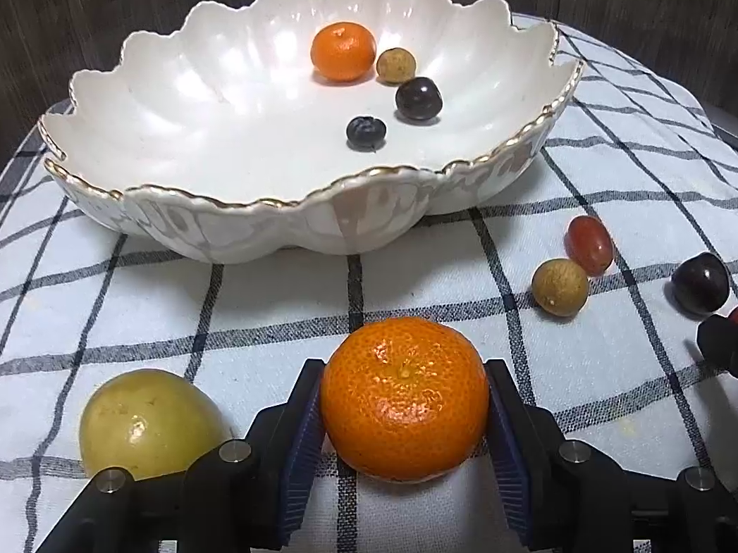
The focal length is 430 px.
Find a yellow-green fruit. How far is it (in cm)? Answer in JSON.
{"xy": [144, 421], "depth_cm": 9.3}
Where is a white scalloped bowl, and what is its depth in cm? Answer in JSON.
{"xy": [211, 144], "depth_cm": 23.9}
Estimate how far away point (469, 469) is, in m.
0.124
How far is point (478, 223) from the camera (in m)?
0.201
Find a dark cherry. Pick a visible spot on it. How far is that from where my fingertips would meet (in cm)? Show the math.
Where the fingertips would meet: pixel (401, 373), depth ≈ 13.1 cm
Dark cherry: pixel (418, 97), depth ≈ 23.7 cm
Ahead = object depth - fingertip depth = 23.7 - 13.1 = 10.6 cm
Right of the fingertips ≈ 1.0 cm
Down from the fingertips ≈ -12.8 cm
Distance = √(ahead² + right² + down²) = √(10.6² + 1.0² + (-12.8)²) = 16.6 cm
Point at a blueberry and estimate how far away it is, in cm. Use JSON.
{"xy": [364, 132], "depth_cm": 22.1}
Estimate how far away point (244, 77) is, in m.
0.285
